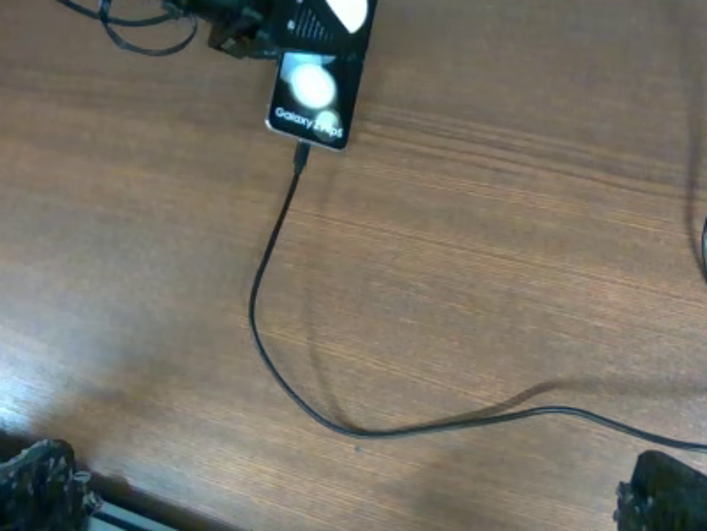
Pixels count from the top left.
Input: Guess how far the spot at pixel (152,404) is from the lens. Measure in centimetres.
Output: Approximately 46.1 cm
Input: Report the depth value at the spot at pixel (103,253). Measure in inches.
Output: Approximately 20.1 in
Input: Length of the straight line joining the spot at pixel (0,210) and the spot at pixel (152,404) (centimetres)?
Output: Approximately 25.7 cm
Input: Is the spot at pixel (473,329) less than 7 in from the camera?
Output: No
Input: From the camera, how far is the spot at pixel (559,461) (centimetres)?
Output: Approximately 38.5 cm
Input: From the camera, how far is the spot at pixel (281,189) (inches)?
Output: Approximately 19.1 in
